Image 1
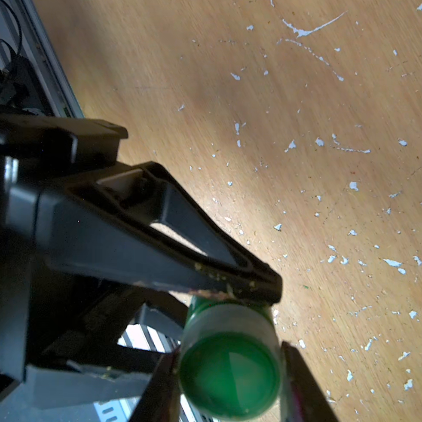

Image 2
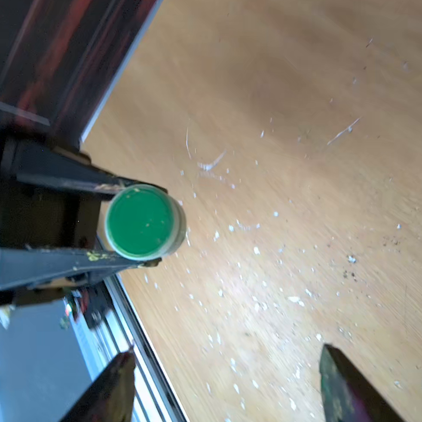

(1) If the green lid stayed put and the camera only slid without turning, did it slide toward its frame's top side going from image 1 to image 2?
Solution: no
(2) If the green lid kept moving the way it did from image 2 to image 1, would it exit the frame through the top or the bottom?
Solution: the bottom
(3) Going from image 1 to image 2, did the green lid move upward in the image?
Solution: yes
